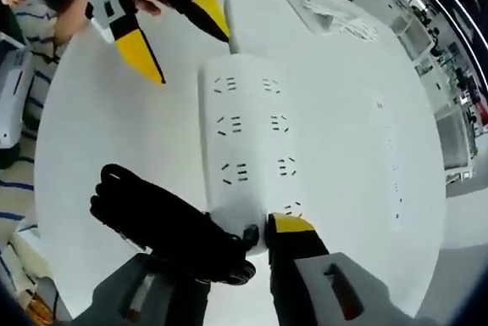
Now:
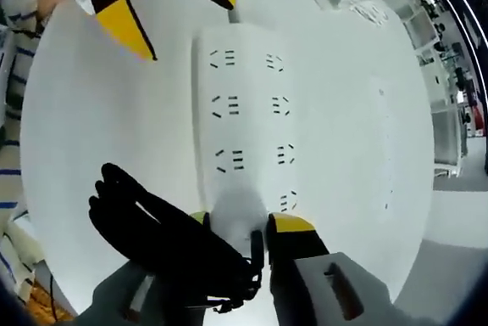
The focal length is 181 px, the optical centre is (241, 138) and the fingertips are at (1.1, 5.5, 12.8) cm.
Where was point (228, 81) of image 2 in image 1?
[230, 104]
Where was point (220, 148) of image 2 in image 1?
[226, 162]
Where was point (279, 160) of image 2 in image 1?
[281, 172]
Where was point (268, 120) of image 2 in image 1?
[268, 137]
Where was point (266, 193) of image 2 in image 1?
[270, 202]
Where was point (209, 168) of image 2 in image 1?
[216, 181]
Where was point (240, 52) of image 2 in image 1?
[239, 78]
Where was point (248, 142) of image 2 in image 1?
[251, 156]
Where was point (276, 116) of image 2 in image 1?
[276, 133]
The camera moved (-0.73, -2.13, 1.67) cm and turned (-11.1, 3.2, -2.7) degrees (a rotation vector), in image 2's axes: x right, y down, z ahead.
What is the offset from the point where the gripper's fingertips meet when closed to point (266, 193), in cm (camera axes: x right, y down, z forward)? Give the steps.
Match in image 1: (270, 202)
Lens distortion: small
With the camera's turn undone = (270, 202) rotated by (11.1, -3.2, 2.7) degrees = (256, 165)
Parallax in y = 165 - 193 = -28 px
Pixels from centre = 165 - 138 = 27 px
Depth = (focal length × move down - pixels from centre × move ahead) / parallax = (181 × (-2.13) - 27 × 1.67) / (-28) = (-385.53 - 45.09) / (-28) = -430.62 / (-28) = 15.4 cm
Right of the camera ≈ 2.2 cm
Down from the camera ≈ 4.9 cm
Offset = (right, down, depth) - fingertips = (2.2, 4.9, 15.4) - (1.1, 5.5, 12.8) = (1.1, -0.6, 2.6) cm
Would the fingertips close on that exact spot? no
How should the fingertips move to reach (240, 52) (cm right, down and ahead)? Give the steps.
Match in image 1: (239, 78)
Lens distortion: too large to triangulate
Depth ≈ 15.8 cm
Right of the camera ≈ -0.2 cm
Down from the camera ≈ -8.1 cm
Offset = (right, down, depth) - fingertips = (-0.2, -8.1, 15.8) - (1.1, 5.5, 12.8) = (-1.3, -13.6, 3.0) cm
Would the fingertips close on that exact spot? no
